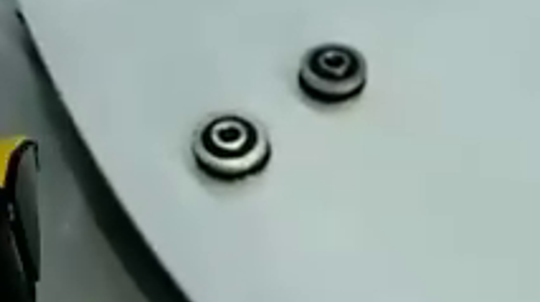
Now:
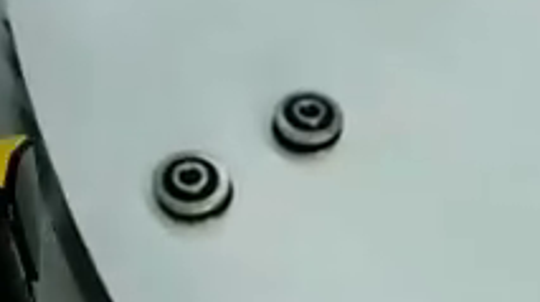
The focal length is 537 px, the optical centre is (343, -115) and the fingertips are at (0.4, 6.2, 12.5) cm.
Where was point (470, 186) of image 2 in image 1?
[493, 124]
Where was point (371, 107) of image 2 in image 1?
[389, 56]
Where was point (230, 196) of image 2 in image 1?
[269, 152]
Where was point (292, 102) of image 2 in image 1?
[317, 55]
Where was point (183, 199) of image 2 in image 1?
[223, 157]
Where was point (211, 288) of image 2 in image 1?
[257, 241]
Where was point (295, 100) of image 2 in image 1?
[319, 52]
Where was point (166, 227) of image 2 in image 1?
[206, 186]
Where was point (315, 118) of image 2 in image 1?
[340, 67]
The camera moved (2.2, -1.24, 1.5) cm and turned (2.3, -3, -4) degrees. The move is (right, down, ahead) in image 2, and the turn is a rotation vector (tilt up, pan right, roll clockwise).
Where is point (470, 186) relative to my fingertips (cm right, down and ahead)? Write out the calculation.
In image 1: (493, 124)
Lens distortion: too large to triangulate
Estimated depth ≈ 27.7 cm
Right of the camera ≈ 7.6 cm
Down from the camera ≈ 17.9 cm
From the fingertips = (right, down, depth) − fingertips = (7.6, 17.9, 27.7) − (0.4, 6.2, 12.5) = (7.2, 11.7, 15.2) cm
Would the fingertips close on that exact spot? no
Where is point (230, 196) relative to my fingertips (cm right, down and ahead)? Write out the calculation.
In image 1: (269, 152)
Lens distortion: too large to triangulate
Estimated depth ≈ 25.0 cm
Right of the camera ≈ -6.0 cm
Down from the camera ≈ 16.7 cm
From the fingertips = (right, down, depth) − fingertips = (-6.0, 16.7, 25.0) − (0.4, 6.2, 12.5) = (-6.4, 10.5, 12.5) cm
Would the fingertips close on that exact spot? no
